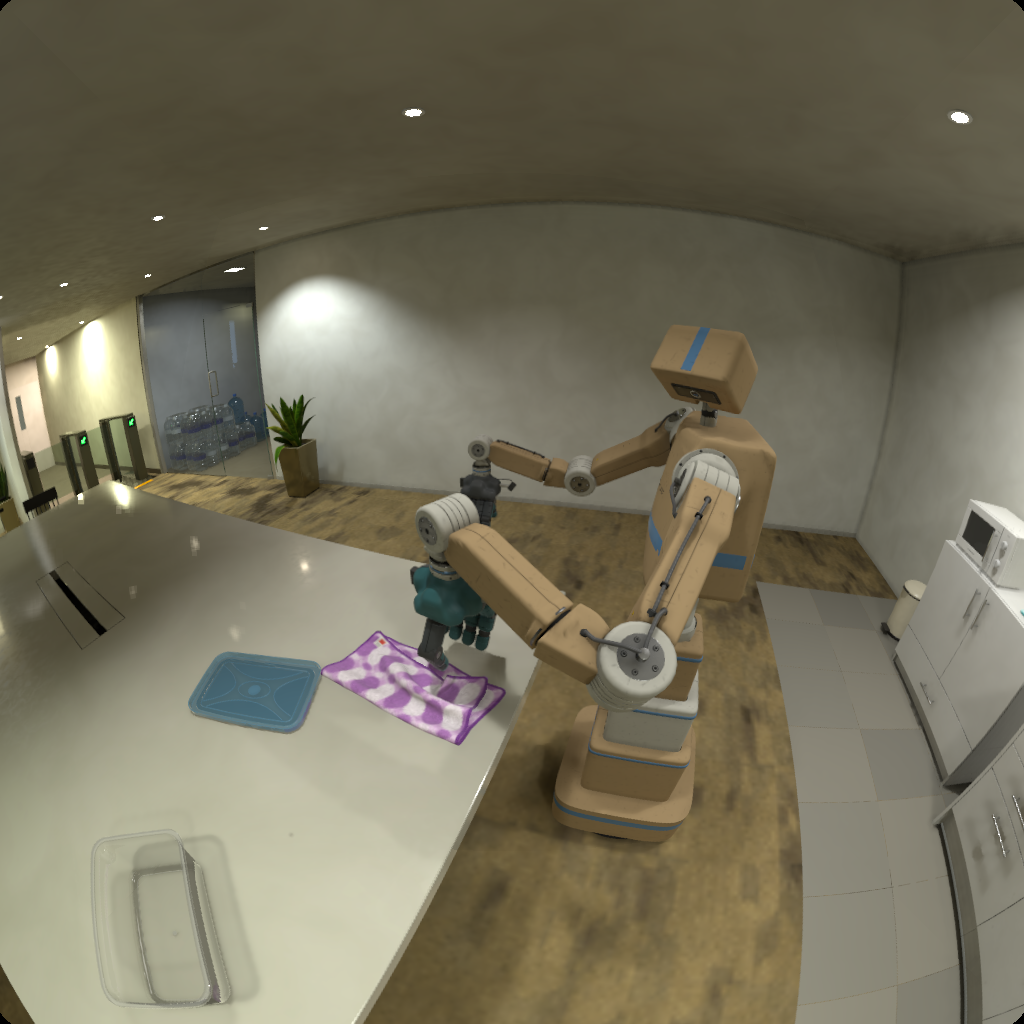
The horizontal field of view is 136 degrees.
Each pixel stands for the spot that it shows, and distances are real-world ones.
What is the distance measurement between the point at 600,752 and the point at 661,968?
2.768ft

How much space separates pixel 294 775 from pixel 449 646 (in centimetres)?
41.7

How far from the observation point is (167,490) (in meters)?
4.386

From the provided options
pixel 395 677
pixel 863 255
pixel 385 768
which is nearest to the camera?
pixel 385 768

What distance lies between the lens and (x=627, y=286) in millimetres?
3044

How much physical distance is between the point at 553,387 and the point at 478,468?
2.414m

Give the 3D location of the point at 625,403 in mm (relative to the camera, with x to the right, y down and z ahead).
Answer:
(949, -907, 3452)

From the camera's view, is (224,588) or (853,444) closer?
(224,588)

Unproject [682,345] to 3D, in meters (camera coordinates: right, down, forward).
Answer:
(0.344, -0.336, 0.781)

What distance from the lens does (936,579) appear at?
5.119ft

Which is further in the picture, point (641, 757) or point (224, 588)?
point (641, 757)

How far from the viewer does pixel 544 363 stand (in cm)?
346.9

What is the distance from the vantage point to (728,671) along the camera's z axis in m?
2.020

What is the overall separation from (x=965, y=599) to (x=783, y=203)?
2.679 meters

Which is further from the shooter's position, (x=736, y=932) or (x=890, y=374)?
(x=890, y=374)

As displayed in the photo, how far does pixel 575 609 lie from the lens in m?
0.524

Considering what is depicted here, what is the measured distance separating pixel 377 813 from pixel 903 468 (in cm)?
409.4

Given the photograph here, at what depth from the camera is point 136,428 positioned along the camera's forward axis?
4567 millimetres

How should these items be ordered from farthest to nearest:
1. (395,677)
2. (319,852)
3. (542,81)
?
(542,81)
(395,677)
(319,852)

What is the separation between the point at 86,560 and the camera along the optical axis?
1.061 metres

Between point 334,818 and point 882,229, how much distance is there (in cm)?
397.5

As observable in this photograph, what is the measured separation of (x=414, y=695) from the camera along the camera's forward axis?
720 mm

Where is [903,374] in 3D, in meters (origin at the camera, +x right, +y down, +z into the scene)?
(3.371, -1.184, 2.499)
